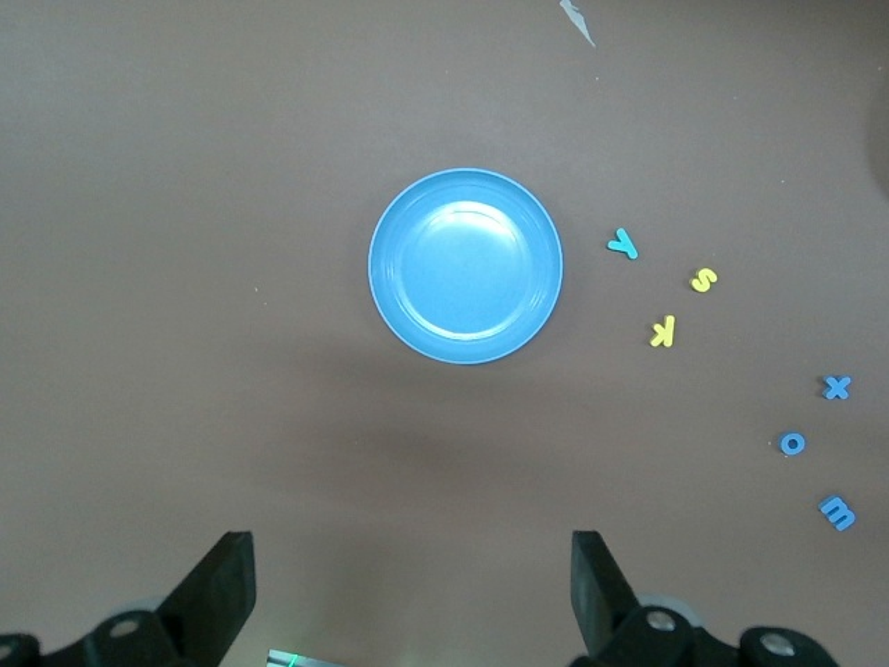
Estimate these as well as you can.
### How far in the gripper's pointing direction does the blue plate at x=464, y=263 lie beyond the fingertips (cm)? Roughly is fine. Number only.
41

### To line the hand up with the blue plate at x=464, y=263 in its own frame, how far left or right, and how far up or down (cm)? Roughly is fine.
3 right; 11 up

